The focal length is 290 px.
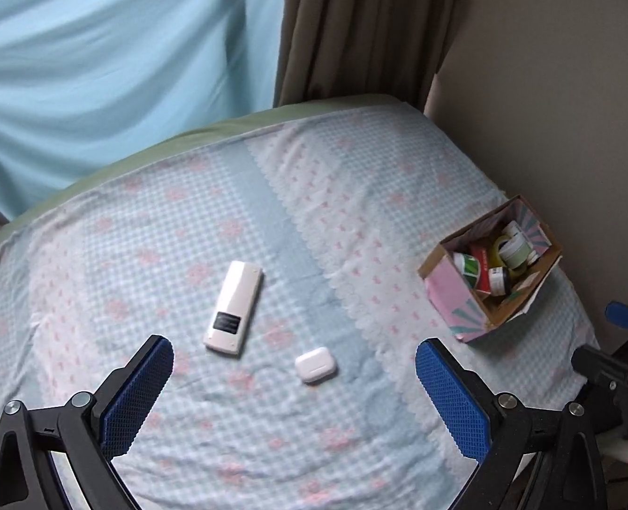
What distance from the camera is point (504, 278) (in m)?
0.47

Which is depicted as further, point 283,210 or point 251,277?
point 283,210

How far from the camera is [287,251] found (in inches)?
20.50

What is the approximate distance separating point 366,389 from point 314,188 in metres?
0.41

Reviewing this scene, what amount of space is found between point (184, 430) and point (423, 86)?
118.2cm

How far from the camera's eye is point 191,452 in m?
0.32

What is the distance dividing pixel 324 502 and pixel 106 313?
0.48 m

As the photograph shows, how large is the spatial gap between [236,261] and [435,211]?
17.21 inches

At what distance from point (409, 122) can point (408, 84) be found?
25.5cm

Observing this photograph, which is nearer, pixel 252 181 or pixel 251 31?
pixel 252 181

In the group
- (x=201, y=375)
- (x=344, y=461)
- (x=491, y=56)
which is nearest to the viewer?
(x=344, y=461)

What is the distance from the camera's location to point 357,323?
1.533 ft

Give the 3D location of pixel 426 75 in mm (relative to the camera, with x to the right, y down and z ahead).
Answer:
(409, -635, 827)

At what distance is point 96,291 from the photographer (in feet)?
1.40

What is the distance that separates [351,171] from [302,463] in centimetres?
58.4

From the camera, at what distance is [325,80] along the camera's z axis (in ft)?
2.57

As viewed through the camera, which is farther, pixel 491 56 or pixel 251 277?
pixel 491 56

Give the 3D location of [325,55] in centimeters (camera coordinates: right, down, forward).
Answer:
(4.3, -58.6, 70.5)

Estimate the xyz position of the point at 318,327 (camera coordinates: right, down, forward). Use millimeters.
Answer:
(8, 117, 457)

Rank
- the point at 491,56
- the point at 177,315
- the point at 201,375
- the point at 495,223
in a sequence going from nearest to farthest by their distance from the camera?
the point at 201,375, the point at 177,315, the point at 495,223, the point at 491,56

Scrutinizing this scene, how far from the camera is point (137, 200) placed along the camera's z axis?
53.8 cm

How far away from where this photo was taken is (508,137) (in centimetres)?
73.5

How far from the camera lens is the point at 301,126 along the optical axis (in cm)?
69.7
